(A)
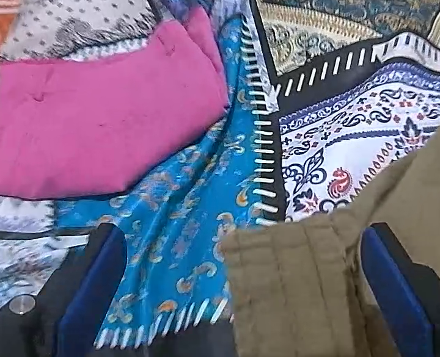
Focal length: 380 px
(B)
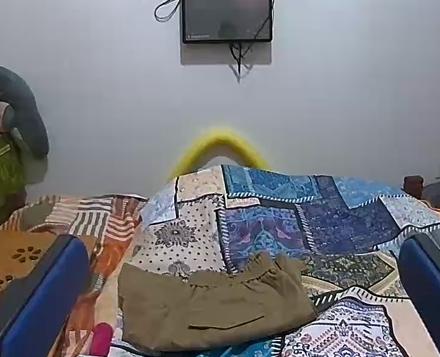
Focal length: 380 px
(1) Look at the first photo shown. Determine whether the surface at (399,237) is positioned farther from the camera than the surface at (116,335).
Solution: no
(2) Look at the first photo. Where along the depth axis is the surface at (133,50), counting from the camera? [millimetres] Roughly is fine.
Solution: Somewhere near 400mm.
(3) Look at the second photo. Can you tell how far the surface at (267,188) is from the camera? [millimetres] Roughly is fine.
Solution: Roughly 986mm from the viewpoint.
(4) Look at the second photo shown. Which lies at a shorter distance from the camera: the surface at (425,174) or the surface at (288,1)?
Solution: The surface at (288,1) is the nearer one.
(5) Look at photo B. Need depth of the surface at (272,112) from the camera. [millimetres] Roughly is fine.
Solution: It's 1712mm away.
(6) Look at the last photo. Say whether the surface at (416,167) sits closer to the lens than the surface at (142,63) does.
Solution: no
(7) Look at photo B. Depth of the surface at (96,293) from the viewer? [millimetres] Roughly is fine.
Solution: The surface at (96,293) sits about 805mm away.
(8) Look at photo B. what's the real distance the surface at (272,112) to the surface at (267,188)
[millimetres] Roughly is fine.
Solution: Straight line: 809mm.
